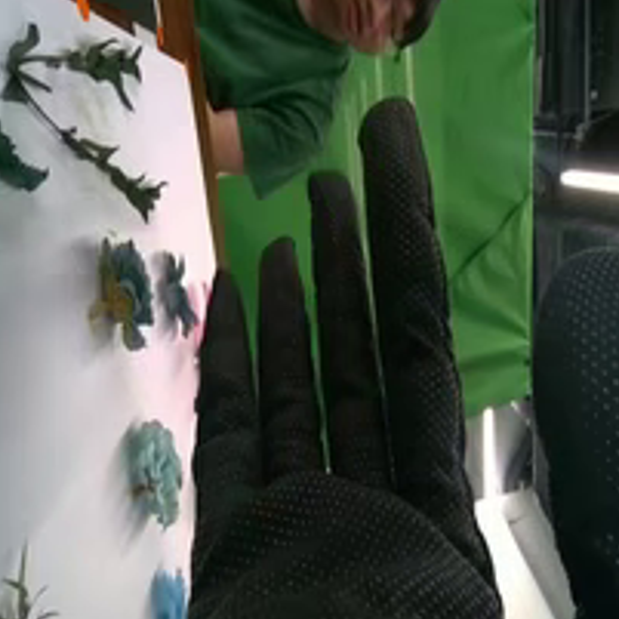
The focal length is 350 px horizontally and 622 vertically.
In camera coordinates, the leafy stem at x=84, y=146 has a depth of 227 millimetres.
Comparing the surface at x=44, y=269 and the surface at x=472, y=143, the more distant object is the surface at x=472, y=143.
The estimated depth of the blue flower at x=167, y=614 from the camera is 247 millimetres.
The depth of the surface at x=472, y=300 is 1441 millimetres.
